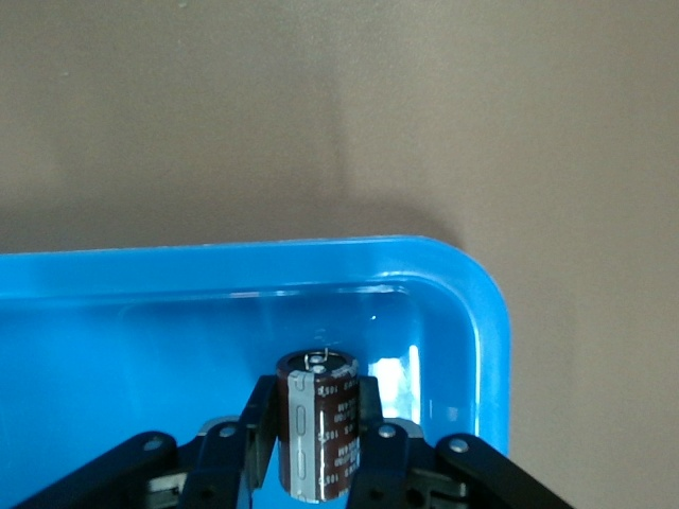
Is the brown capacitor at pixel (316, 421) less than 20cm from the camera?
yep
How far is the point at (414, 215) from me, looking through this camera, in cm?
In this image, the depth of the point at (414, 215) is roughly 16.0cm.
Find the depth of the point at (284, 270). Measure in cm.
From the viewpoint of this photo, the point at (284, 270) is 12.6cm away.
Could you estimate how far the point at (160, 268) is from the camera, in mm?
The distance between the lens and the point at (160, 268) is 125mm.
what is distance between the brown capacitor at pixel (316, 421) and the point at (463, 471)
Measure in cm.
The real-world distance between the brown capacitor at pixel (316, 421) and the point at (463, 471) is approximately 4.9cm.
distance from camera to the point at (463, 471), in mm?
In this image, the depth of the point at (463, 471) is roughly 100mm.
